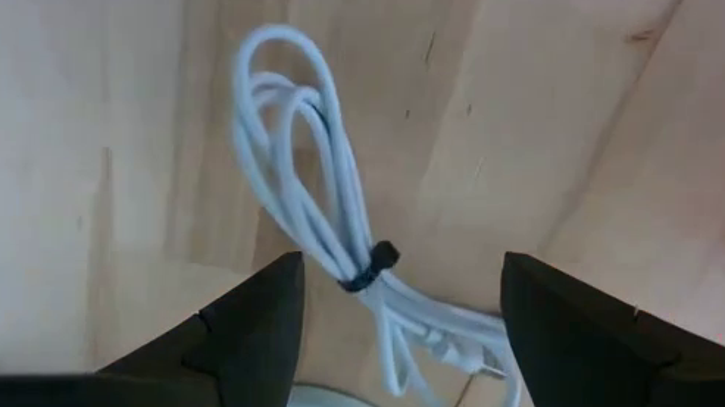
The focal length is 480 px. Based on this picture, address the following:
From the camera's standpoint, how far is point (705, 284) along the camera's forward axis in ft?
0.53

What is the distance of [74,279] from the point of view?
0.593 feet

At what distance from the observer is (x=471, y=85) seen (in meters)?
0.13

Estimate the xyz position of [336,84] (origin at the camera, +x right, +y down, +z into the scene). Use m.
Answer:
(-0.007, -0.033, 0.133)

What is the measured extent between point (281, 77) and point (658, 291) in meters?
0.14

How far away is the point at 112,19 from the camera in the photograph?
127mm

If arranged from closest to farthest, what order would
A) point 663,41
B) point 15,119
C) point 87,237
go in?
point 663,41 → point 15,119 → point 87,237

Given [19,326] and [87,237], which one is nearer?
[87,237]

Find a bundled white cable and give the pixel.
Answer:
(347,265)

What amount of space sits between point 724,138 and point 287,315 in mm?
130

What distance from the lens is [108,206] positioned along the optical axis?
16.1 cm

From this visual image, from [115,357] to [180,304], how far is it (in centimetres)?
4.8

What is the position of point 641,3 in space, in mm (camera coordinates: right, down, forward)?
(69, -49, 116)

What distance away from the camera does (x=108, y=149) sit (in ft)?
0.49

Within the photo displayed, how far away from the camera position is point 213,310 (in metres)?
0.08

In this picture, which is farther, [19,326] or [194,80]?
[19,326]

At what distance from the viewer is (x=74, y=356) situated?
0.20 meters

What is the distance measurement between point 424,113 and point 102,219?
11.5 cm
